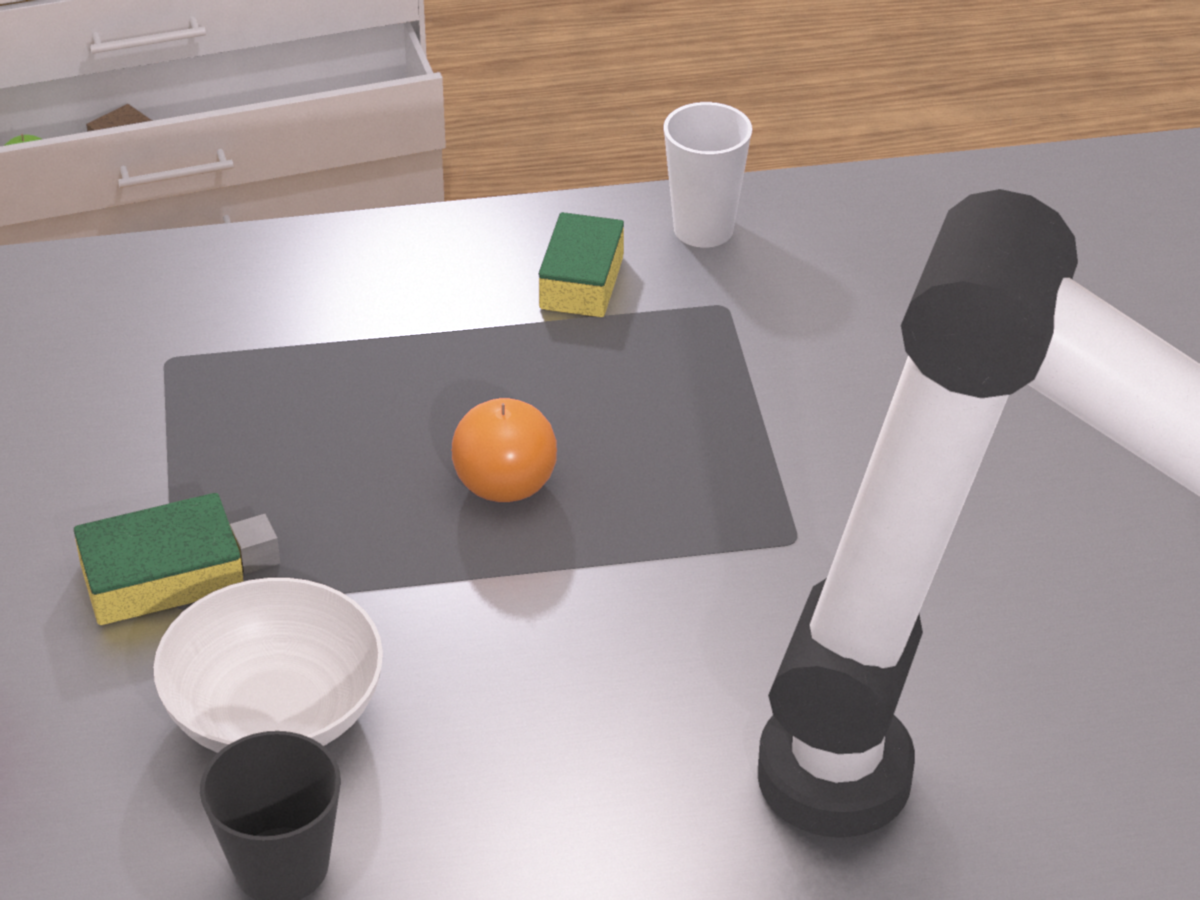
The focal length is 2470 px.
### How far is the bowl at <268, 662> from where the picture was taken in centimeters? Reply in plain English.
The camera is 177 cm from the bowl at <268, 662>.

### Between the spot at <1019, 256> and the sponge at <581, 264>, what's closest to the camera? Reply in plain English.
The spot at <1019, 256> sits closer.

### Give an estimate of the distance between the cup at <706, 170> and the bowl at <268, 662>. Answer in centimeters. Reply in plain English.
Straight line: 59 cm.

### camera to the spot at <383, 768> distance pls
Answer in centimeters. Reply in plain English.
About 171 cm.

### Estimate the camera's range to the cup at <706, 170>. Answer in centimeters. Reply in plain English.
207 cm.

### So how far away from us is the spot at <262, 839> in this picture in centimeters? Reply in plain English.
It's roughly 155 cm from the lens.

